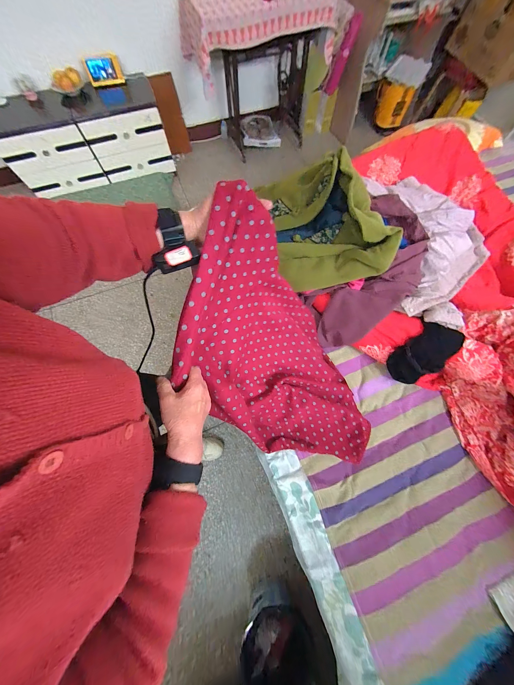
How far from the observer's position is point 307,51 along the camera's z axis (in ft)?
5.249

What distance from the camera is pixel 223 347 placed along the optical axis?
1.544 feet

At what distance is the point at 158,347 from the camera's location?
134.8 centimetres

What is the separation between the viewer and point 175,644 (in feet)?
3.024

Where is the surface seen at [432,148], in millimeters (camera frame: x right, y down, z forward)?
(701, -774, 898)

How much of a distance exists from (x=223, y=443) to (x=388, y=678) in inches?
32.65

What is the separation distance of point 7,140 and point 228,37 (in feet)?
5.148

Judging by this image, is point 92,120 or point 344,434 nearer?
point 344,434

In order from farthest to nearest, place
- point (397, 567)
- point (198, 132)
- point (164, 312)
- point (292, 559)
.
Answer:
point (198, 132) > point (164, 312) > point (292, 559) > point (397, 567)

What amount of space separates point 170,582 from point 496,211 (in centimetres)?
143.1

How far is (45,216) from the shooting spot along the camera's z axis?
261mm

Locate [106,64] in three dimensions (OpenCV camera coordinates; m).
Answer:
(-1.037, -1.921, 1.553)

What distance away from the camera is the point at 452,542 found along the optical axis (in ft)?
1.915

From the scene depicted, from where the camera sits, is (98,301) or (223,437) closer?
(223,437)

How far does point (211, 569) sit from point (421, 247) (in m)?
1.500

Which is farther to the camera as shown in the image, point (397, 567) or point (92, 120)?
point (92, 120)

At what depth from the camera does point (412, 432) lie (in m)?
0.688

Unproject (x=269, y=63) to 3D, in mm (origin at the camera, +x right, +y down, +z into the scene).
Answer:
(97, -2130, 1712)

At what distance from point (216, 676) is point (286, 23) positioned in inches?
124.07

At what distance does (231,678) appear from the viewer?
791 mm

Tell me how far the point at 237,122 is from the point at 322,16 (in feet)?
2.649

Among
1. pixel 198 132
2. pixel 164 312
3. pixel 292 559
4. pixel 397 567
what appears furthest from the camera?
pixel 198 132

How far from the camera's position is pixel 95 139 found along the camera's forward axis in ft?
5.290
